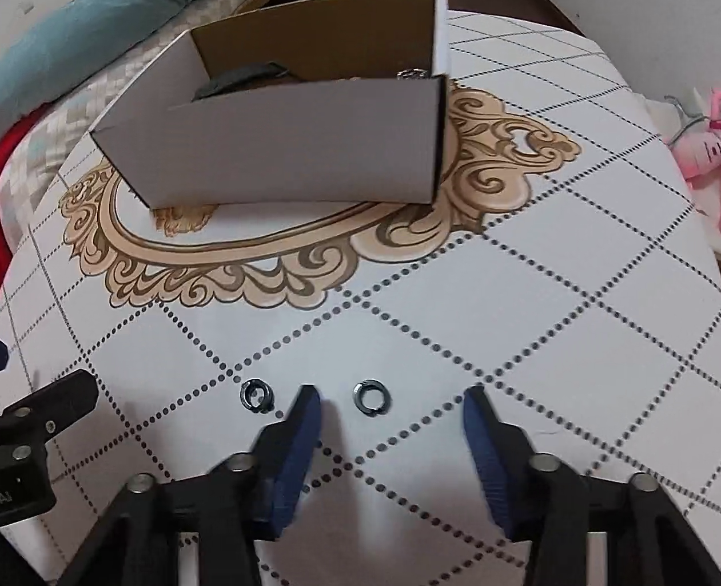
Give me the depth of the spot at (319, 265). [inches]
6.2
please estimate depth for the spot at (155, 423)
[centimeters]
13.4
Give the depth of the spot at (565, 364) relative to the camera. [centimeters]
12.3
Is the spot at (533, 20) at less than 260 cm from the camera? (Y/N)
Y
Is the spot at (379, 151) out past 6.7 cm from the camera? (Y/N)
Y
